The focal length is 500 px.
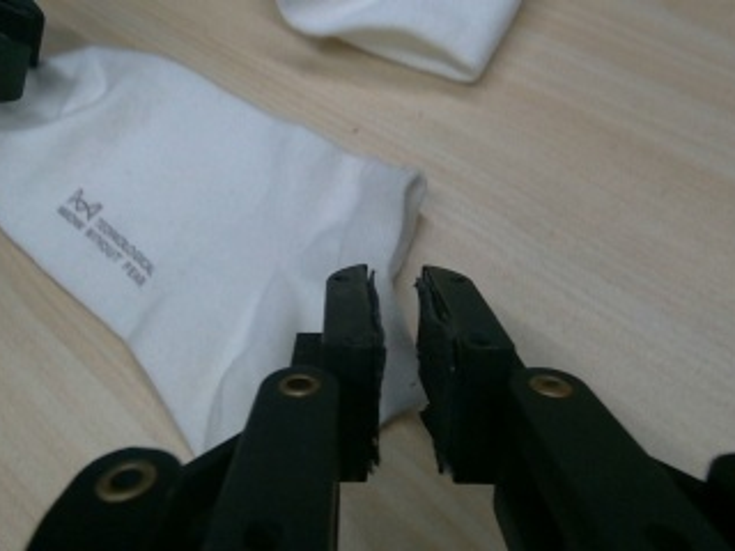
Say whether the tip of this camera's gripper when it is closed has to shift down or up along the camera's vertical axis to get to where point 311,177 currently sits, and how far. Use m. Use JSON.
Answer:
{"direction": "up", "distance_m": 0.035}

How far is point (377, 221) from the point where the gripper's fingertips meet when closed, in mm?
21

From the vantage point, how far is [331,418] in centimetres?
6.2

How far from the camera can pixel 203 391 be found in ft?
0.410

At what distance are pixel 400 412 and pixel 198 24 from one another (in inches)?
6.45

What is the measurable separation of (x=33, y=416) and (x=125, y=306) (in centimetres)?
3.7

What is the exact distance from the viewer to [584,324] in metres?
0.125

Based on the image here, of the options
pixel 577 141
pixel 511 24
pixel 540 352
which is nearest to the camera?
pixel 540 352

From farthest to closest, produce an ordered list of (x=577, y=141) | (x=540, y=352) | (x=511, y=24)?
(x=511, y=24) → (x=577, y=141) → (x=540, y=352)

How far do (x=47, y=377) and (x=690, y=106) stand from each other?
19.9 centimetres

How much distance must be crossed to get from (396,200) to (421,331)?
46 mm

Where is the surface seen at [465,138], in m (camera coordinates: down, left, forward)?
(-0.041, -0.029, 0.150)

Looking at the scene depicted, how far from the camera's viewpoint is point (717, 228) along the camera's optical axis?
13.1cm

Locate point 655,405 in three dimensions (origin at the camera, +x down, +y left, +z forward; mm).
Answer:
(30, -66, 116)

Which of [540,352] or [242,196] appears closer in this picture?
[540,352]

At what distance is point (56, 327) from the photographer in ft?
0.463

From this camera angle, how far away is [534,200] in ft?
0.459

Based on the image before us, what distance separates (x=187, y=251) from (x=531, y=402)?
0.108 metres

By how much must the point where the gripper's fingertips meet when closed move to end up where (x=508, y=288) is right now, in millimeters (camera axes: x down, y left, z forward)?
(-3, -32, 18)

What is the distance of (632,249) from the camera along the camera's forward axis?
13.1 centimetres

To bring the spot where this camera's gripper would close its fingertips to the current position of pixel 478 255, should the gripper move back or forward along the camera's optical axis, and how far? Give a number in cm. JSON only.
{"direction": "forward", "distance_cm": 2.2}

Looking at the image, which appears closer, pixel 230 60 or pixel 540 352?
pixel 540 352

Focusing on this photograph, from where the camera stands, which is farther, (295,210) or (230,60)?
(230,60)

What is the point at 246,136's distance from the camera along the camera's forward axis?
15.6cm

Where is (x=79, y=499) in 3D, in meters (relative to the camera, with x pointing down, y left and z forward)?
(0.024, 0.031, 0.052)

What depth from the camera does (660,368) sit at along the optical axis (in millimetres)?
119
